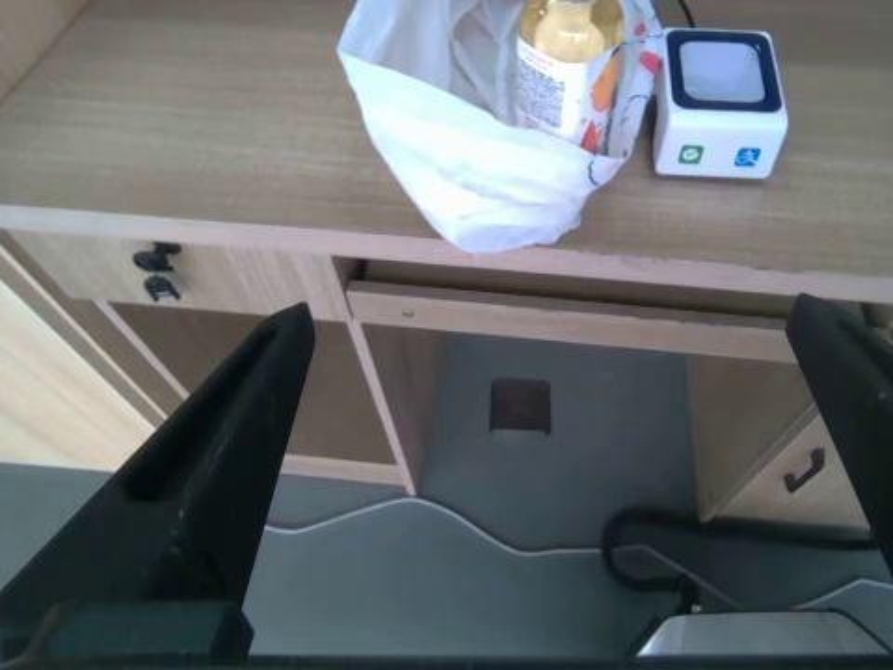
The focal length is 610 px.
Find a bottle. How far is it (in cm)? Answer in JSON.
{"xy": [572, 28], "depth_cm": 37.0}
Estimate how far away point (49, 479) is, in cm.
109.9
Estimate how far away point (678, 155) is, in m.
0.479
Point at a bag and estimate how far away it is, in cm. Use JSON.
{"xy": [497, 179], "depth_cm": 41.4}
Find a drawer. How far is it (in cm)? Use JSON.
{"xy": [227, 280], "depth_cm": 55.1}
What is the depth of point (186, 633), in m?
0.066
